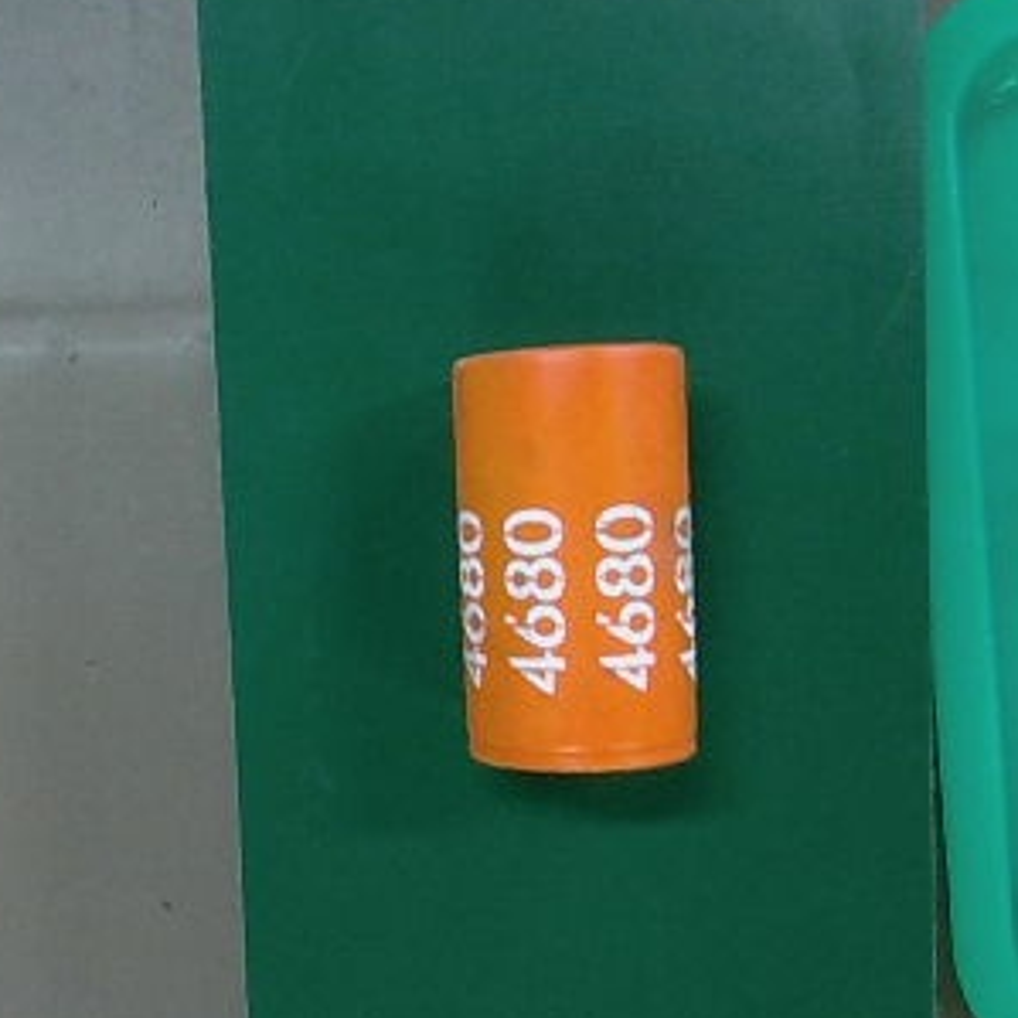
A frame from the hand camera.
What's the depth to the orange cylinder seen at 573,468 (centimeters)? 30.4 centimeters
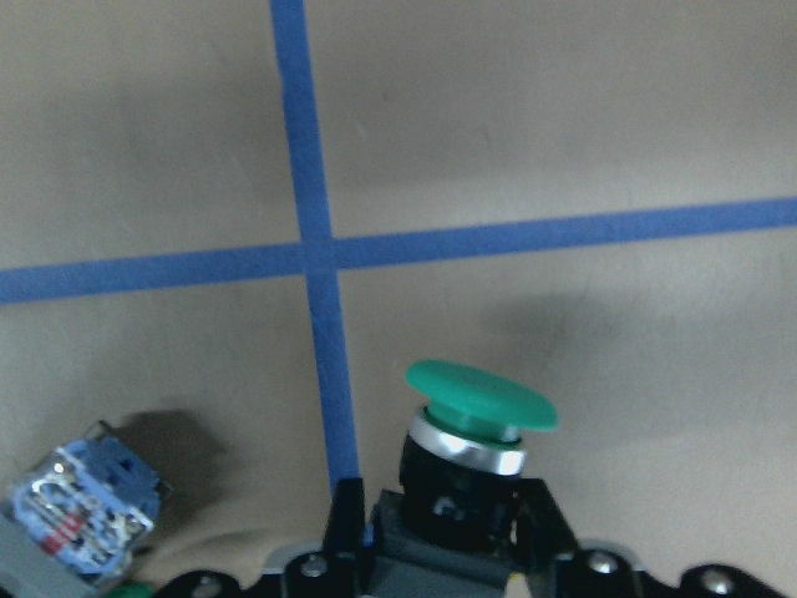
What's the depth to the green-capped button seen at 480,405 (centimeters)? 13.8 centimeters
